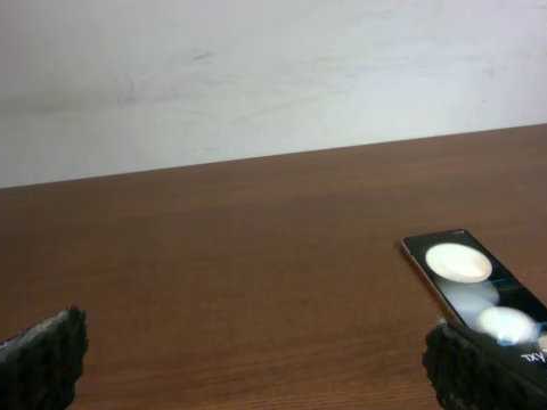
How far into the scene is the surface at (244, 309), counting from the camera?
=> around 330 mm
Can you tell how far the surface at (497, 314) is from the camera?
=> around 293 mm
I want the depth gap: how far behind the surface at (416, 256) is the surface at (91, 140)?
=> around 214 mm
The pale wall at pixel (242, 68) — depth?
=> around 545 mm
